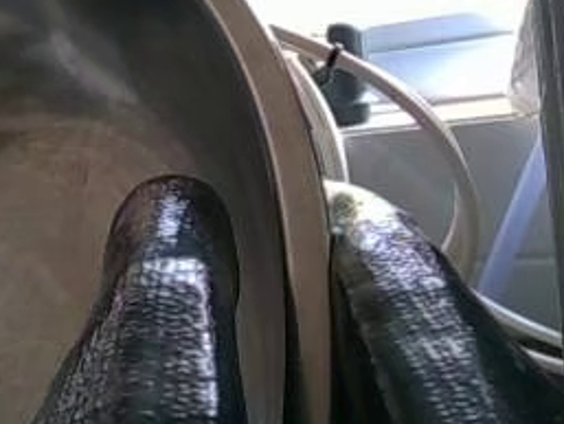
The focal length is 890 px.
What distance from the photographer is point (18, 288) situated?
0.159m

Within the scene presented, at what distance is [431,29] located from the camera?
52.0 cm

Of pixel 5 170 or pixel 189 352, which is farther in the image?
pixel 5 170

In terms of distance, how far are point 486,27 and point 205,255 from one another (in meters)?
0.458

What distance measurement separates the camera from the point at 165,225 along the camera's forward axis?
84 mm

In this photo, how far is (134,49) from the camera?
0.144 m

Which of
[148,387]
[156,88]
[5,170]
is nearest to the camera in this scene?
[148,387]

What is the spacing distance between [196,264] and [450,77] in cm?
46.0

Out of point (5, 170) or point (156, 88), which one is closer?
point (156, 88)

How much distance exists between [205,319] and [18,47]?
0.113m

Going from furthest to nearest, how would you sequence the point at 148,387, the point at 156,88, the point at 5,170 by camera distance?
the point at 5,170, the point at 156,88, the point at 148,387

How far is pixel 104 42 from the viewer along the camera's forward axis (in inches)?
5.93

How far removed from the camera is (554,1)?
9.28 inches

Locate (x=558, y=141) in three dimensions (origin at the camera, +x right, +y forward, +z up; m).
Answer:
(0.072, 0.245, 0.019)

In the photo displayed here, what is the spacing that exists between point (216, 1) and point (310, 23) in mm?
439

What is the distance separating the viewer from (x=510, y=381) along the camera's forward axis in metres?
0.069

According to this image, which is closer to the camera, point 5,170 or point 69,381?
point 69,381

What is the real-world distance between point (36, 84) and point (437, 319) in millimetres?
120

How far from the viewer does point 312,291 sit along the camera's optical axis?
0.081 m

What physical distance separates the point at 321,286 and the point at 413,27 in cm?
46.3

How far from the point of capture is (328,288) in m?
0.080

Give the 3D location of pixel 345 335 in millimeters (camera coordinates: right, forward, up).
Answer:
(5, 76, -10)

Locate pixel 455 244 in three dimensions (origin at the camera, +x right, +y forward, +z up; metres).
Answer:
(0.069, 0.377, -0.013)
